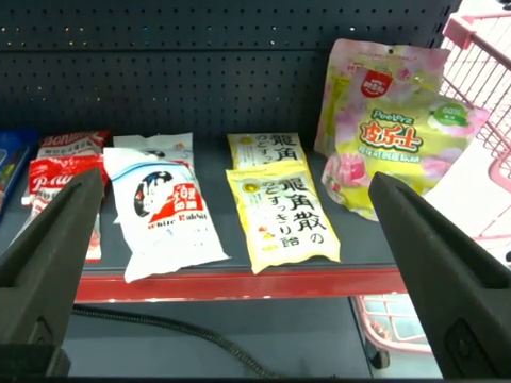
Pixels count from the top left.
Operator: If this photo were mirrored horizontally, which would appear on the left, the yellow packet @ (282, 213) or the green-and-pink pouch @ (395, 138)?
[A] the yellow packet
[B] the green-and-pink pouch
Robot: [B]
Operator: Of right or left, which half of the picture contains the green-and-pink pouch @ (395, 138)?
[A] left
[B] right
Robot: [B]
